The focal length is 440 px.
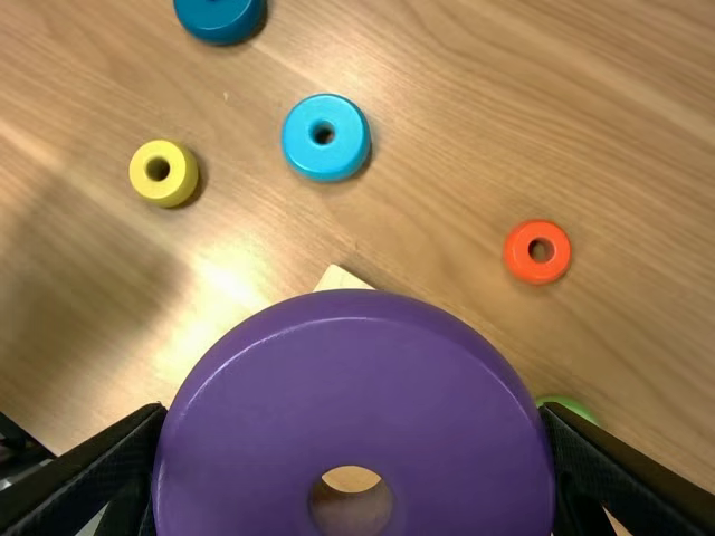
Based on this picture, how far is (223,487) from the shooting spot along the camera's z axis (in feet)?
0.254

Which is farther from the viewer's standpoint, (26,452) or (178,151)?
(26,452)

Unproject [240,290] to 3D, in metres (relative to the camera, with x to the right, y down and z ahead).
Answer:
(-0.080, 0.015, 0.318)

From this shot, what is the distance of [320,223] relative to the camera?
0.317 metres

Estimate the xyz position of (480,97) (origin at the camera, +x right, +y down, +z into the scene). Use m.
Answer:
(0.095, -0.125, 0.313)

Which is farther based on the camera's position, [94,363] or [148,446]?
[94,363]

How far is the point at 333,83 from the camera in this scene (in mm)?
322

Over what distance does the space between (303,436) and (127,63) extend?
0.363m

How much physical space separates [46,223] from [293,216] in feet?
0.639

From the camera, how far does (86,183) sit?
333 mm

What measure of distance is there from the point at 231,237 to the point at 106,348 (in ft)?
0.416

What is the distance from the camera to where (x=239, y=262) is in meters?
0.320

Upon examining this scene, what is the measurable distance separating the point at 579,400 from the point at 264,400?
0.944 ft

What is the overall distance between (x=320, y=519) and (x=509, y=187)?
277mm

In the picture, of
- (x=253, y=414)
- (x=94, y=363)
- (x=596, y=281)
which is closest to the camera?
(x=253, y=414)

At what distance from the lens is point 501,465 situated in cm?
7.7

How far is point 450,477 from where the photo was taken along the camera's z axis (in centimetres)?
7.7

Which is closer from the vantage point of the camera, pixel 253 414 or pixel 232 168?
pixel 253 414

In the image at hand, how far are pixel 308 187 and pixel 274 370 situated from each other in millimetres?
257

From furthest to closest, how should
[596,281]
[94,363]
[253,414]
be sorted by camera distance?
[94,363] > [596,281] > [253,414]

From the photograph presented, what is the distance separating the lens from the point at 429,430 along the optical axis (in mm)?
76

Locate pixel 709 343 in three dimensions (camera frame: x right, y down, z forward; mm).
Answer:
(245, 50, 292)

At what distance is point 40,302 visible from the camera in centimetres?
32.9
